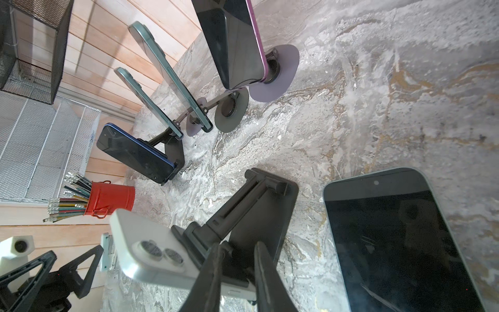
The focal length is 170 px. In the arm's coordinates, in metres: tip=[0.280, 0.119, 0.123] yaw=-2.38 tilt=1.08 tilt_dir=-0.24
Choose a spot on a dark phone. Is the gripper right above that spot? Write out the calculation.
Dark phone: at (117, 143)
Spot straight below the gripper: (317, 239)
Offset right in the picture ≈ -0.304 m
Offset up in the picture ≈ 0.152 m
Picture right, in the arm's axes = (cos(yaw), sin(yaw)) = (cos(-2.38), sin(-2.38)) = (-0.724, -0.690)
Picture up, in the arm's axes = (-sin(yaw), cos(yaw)) = (0.690, -0.724)
Move = offset right * picture right + offset up * picture up = -0.304 * (-0.724, -0.690) + 0.152 * (0.690, -0.724) = (0.325, 0.100) m
Target = tip + move = (0.280, 0.119) + (0.325, 0.100) = (0.605, 0.219) m
Length of the move = sqrt(0.325^2 + 0.100^2) = 0.340 m
Lined up (within 0.02 m)? 0.340 >= 0.02, so no
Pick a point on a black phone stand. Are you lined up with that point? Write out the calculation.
Black phone stand: at (253, 216)
Spot straight below the gripper: (317, 239)
Offset right in the picture ≈ -0.071 m
Offset up in the picture ≈ 0.022 m
Picture right, in the arm's axes = (cos(yaw), sin(yaw)) = (cos(-2.38), sin(-2.38)) = (-0.724, -0.690)
Picture up, in the arm's axes = (-sin(yaw), cos(yaw)) = (0.690, -0.724)
Move = offset right * picture right + offset up * picture up = -0.071 * (-0.724, -0.690) + 0.022 * (0.690, -0.724) = (0.067, 0.033) m
Target = tip + move = (0.280, 0.119) + (0.067, 0.033) = (0.347, 0.152) m
Length of the move = sqrt(0.067^2 + 0.033^2) = 0.075 m
Lined up (within 0.02 m)? 0.075 >= 0.02, so no
